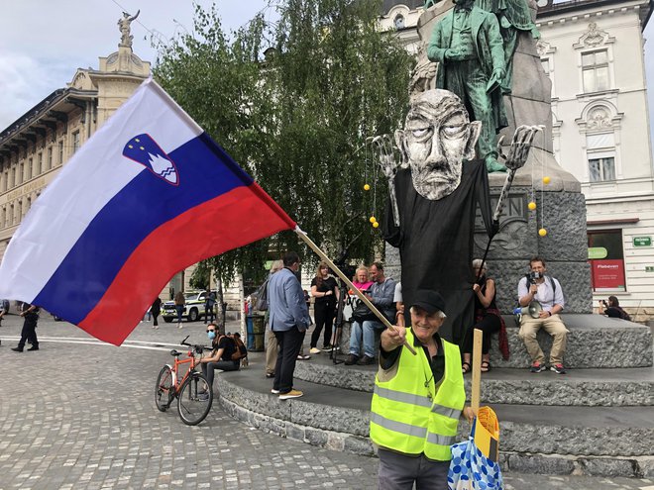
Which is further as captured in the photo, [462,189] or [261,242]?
[261,242]

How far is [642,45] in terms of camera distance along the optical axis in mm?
28547

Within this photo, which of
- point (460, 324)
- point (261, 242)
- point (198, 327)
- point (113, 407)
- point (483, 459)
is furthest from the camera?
point (198, 327)

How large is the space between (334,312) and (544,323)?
4091 mm

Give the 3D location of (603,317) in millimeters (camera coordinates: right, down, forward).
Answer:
(4075, 1064, 7551)

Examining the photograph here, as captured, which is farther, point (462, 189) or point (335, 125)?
point (335, 125)

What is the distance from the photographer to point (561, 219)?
7574mm

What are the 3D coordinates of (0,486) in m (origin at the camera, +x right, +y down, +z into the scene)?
(-3.08, 2.28, 4.84)

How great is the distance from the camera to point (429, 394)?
9.21ft

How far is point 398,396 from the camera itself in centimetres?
281

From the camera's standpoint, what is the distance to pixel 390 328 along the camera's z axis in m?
2.70

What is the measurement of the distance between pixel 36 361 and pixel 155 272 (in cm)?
1208

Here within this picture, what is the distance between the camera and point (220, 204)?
11.9ft

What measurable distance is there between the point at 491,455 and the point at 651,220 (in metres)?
28.3

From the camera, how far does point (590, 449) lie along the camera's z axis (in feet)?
15.2

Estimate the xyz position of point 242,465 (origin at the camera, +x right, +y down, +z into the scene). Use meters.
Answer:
(-0.85, 2.20, 5.12)

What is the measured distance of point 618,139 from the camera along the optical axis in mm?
27766

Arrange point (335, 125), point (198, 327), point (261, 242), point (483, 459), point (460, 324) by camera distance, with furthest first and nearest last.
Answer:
point (198, 327) → point (335, 125) → point (261, 242) → point (460, 324) → point (483, 459)

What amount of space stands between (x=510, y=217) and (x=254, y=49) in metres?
15.8

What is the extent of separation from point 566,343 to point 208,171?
496cm

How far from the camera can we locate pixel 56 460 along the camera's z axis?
216 inches

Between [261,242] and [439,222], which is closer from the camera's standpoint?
[439,222]

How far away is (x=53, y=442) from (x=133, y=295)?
12.6 feet
